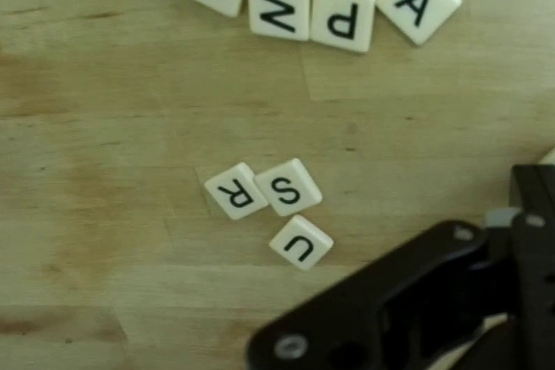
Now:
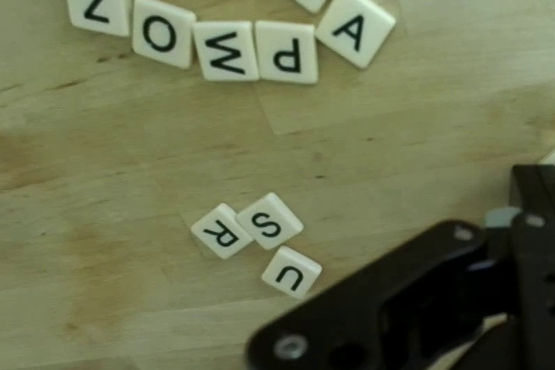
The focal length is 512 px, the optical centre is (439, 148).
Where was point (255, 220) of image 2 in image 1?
[275, 184]
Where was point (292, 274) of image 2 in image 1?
[302, 244]
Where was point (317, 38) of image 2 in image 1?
[377, 7]
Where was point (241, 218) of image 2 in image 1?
[260, 181]
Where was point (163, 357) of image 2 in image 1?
[147, 312]
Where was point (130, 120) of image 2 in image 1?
[160, 62]
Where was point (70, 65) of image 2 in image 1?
out of view
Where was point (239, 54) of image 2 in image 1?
[292, 11]
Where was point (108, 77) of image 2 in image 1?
[145, 14]
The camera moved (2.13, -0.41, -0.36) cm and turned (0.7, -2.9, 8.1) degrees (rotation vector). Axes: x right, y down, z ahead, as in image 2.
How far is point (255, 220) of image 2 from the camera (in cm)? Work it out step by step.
Same point in image 1: (275, 184)
Lens distortion: small
With the camera's turn undone = (275, 184) rotated by (-0.7, 2.9, -8.1) degrees = (310, 210)
Parallax in x = 310 − 255 = 55 px
Pixels from centre = 310 − 439 = -129 px
Depth = (focal length × move right − pixels from centre × move ahead) ÷ parallax = (512 × 2.13 − (-129) × (-0.36)) ÷ 55 = (1090.56 − 46.44) ÷ 55 = 1044.12 ÷ 55 = 19.0 cm
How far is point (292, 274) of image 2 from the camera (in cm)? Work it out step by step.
Same point in image 1: (302, 244)
Lens distortion: small
With the camera's turn undone = (302, 244) rotated by (-0.7, 2.9, -8.1) degrees = (344, 266)
Parallax in x = 344 − 292 = 52 px
Pixels from centre = 344 − 439 = -95 px
Depth = (focal length × move right − pixels from centre × move ahead) ÷ parallax = (512 × 2.13 − (-95) × (-0.36)) ÷ 52 = (1090.56 − 34.2) ÷ 52 = 1056.36 ÷ 52 = 20.3 cm
